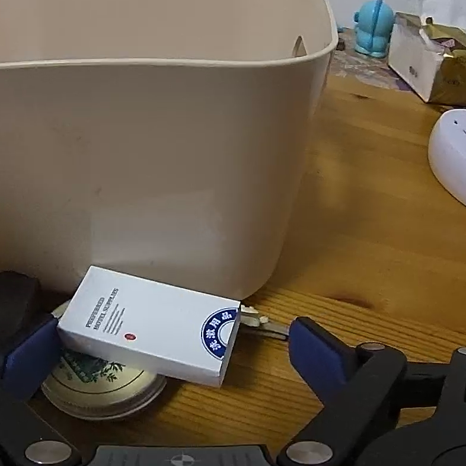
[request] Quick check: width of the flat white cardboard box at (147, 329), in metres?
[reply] Roughly 0.031 metres.
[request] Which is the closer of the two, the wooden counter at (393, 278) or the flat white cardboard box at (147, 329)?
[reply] I'd say the flat white cardboard box.
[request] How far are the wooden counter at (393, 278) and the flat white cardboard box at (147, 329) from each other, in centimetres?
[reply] Around 13.8 centimetres, point to point.
